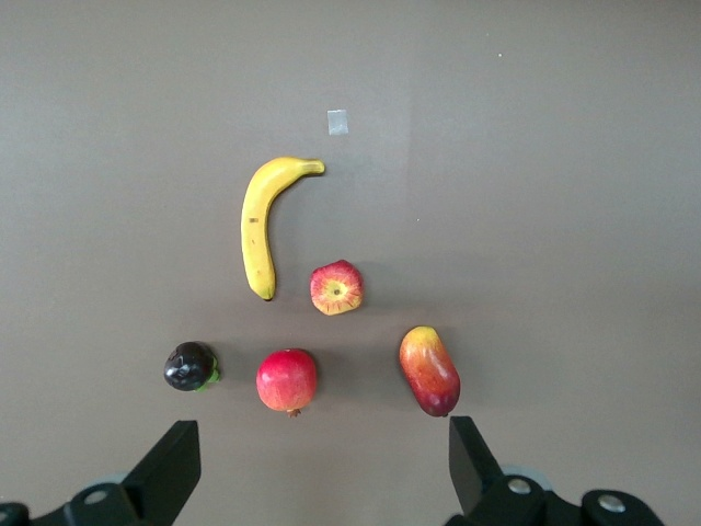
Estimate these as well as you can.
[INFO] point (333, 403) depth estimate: 59 cm
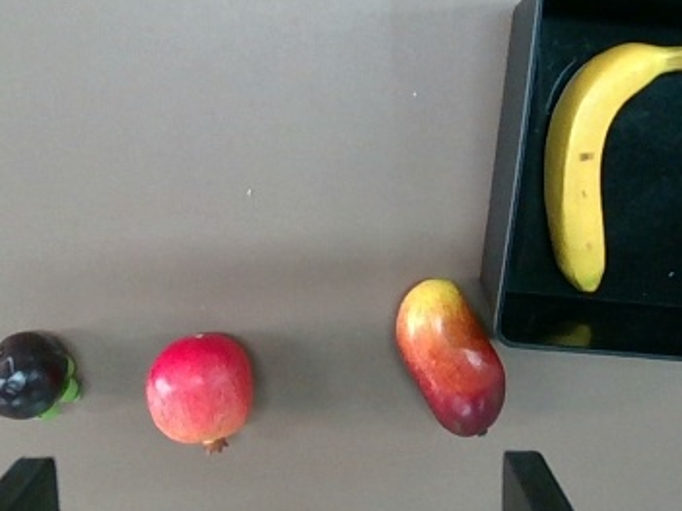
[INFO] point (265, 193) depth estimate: 57 cm
